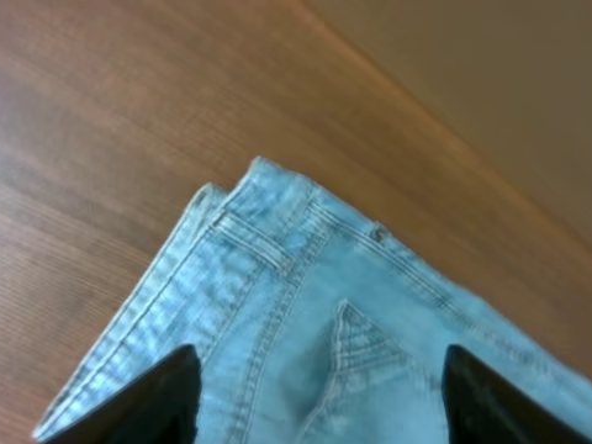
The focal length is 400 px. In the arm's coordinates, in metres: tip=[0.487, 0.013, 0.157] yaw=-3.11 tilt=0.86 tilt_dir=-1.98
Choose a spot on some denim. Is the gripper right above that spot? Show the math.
Denim: at (320, 318)
Where the gripper would land: (196, 352)
Gap right in the picture ≈ 0.082 m
Gap up in the picture ≈ 0.023 m
Picture right, in the arm's axes = (cos(yaw), sin(yaw)) = (cos(-3.11), sin(-3.11)) = (-1.000, -0.032)
Picture up, in the arm's axes = (-sin(yaw), cos(yaw)) = (0.032, -1.000)
Move = gap right × picture right + gap up × picture up = 0.082 × (-1.000, -0.032) + 0.023 × (0.032, -1.000) = (-0.081, -0.026) m
New position = tip + move = (0.487, 0.013) + (-0.081, -0.026) = (0.406, -0.013) m
Length of the move = √((-0.081)² + (-0.026)²) = 0.085 m
Lined up (within 0.02 m)? 0.085 ≥ 0.02, so no
